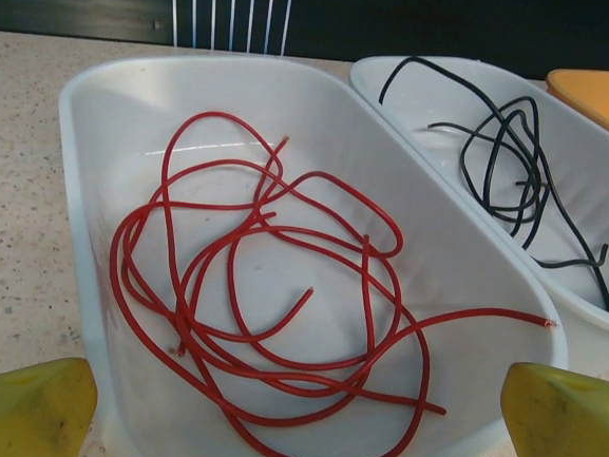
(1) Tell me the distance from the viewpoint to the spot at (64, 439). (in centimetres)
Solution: 8.2
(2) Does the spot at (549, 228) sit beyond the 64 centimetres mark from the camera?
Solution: no
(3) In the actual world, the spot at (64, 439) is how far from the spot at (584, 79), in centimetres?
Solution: 44.8
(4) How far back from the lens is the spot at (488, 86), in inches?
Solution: 13.0
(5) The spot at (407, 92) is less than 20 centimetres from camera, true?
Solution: no
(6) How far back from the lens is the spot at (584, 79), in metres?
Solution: 0.369
